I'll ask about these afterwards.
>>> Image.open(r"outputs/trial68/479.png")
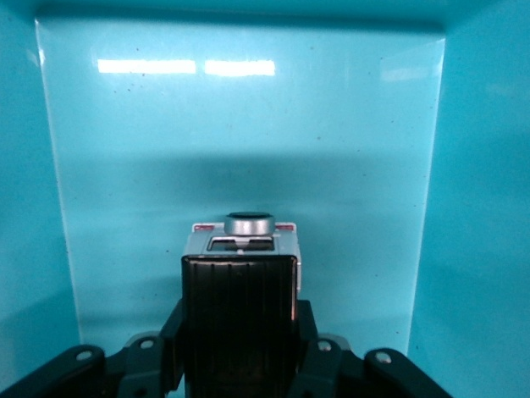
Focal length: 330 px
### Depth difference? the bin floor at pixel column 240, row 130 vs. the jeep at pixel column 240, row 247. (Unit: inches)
2.0

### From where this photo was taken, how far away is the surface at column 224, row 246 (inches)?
5.2

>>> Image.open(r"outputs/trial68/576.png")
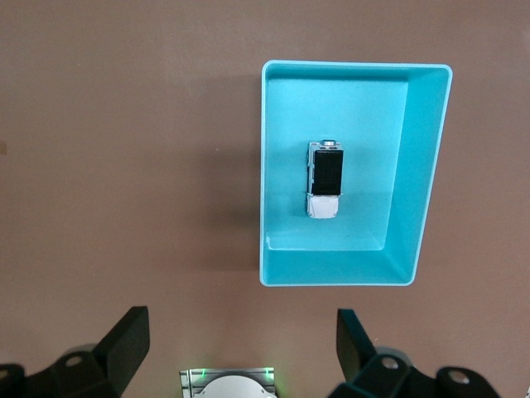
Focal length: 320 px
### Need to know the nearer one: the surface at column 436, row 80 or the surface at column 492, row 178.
surface at column 436, row 80

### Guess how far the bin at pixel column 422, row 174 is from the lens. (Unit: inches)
18.1

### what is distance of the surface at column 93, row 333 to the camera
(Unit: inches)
24.7

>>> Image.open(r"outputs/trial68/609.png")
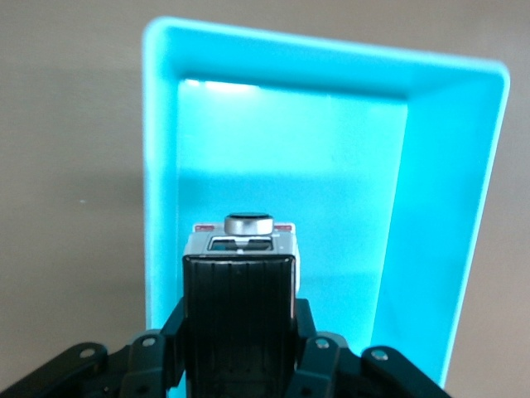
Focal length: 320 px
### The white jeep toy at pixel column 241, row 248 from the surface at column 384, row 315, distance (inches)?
10.6

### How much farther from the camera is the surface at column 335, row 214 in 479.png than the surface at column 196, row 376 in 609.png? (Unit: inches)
2.9

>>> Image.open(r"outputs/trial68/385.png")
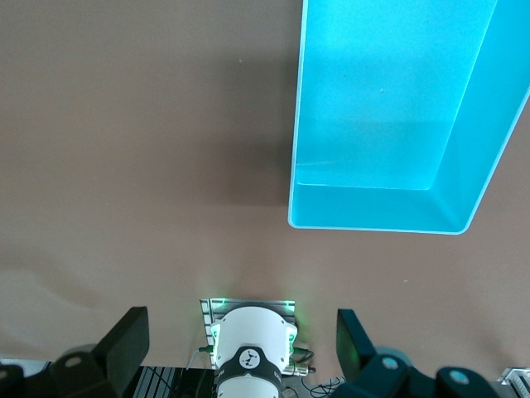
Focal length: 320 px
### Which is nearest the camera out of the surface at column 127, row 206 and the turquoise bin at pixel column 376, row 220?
turquoise bin at pixel column 376, row 220

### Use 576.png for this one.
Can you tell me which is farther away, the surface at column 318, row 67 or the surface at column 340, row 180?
surface at column 340, row 180

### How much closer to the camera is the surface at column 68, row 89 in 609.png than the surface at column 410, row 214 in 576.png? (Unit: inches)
9.2

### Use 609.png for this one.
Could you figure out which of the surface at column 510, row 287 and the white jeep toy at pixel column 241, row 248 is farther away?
surface at column 510, row 287

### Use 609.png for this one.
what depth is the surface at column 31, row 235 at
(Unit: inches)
10.8

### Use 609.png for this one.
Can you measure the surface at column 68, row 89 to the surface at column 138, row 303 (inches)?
7.8

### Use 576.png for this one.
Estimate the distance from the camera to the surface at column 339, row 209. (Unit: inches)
22.0

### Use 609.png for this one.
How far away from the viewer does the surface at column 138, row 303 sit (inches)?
12.1

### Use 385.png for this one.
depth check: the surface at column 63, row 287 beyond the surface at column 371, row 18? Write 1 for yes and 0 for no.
1

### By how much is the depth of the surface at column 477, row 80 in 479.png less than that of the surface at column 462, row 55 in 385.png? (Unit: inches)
9.2

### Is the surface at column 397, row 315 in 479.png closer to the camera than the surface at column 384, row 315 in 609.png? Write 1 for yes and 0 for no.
1

